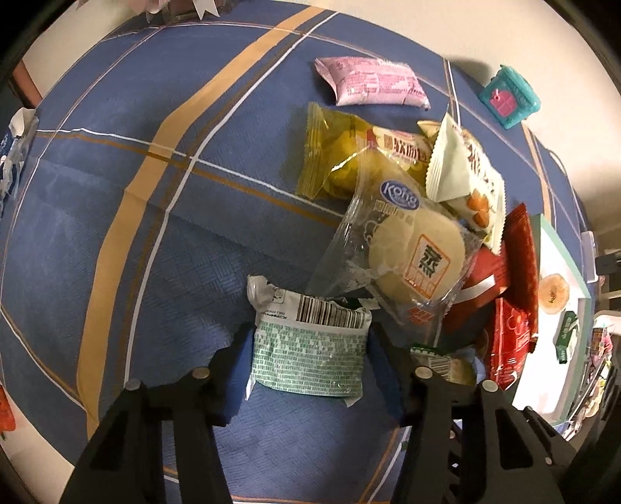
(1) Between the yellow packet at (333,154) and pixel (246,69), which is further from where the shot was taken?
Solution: Pixel (246,69).
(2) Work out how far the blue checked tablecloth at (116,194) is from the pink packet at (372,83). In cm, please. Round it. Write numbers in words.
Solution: Twenty-two centimetres.
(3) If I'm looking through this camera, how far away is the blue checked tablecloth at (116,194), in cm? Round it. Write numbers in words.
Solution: Thirteen centimetres.
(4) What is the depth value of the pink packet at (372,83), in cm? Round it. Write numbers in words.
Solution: Fifteen centimetres.
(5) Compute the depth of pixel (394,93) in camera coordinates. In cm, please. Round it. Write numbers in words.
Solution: Sixteen centimetres.
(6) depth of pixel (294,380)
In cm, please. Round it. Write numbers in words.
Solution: Ten centimetres.
